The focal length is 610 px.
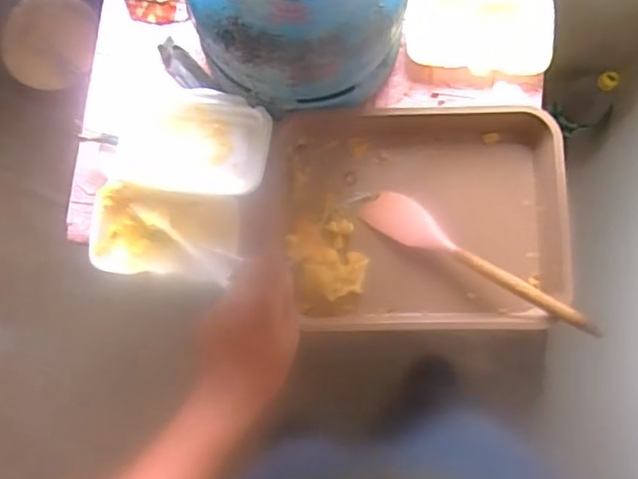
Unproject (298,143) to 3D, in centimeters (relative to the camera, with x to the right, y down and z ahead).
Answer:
(-2.8, -12.7, 82.3)

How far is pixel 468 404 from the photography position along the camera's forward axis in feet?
4.776

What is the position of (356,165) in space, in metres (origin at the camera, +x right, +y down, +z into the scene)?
(0.049, -0.096, 0.817)

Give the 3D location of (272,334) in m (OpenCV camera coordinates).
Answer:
(-0.040, 0.081, 0.516)

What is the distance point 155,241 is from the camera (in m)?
0.790

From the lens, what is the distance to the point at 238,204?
0.791 m

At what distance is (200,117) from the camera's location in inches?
31.76

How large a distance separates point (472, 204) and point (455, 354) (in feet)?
2.380

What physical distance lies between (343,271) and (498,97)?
1.107ft

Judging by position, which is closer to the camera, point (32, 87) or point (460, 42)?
point (460, 42)

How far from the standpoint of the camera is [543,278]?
776 millimetres

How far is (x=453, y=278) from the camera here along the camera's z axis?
770mm

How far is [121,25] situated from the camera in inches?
35.86

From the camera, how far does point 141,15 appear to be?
3.009 feet

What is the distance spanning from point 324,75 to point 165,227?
27.8 cm

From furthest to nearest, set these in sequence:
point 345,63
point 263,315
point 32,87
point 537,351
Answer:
point 32,87 > point 537,351 > point 345,63 > point 263,315

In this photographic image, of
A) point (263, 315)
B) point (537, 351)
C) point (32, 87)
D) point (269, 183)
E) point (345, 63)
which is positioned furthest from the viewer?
point (32, 87)

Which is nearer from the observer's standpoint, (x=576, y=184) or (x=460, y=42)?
(x=460, y=42)

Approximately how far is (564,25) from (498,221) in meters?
0.825

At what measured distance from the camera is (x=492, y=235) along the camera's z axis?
80.6cm

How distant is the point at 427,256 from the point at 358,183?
13.3cm

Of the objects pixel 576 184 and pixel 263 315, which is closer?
pixel 263 315

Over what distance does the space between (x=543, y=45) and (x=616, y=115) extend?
644 millimetres
